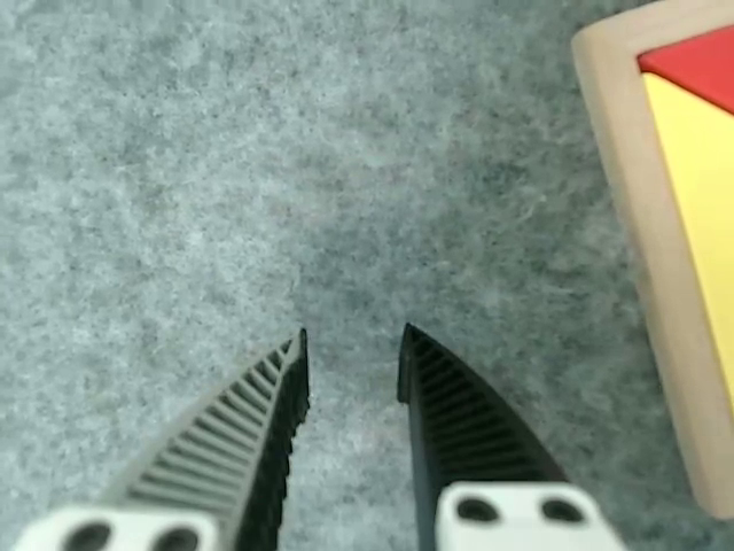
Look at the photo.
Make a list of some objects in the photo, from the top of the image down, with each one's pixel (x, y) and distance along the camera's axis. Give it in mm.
red puzzle piece: [703, 66], 115 mm
wooden tangram puzzle: [657, 78], 116 mm
yellow puzzle piece: [696, 137], 115 mm

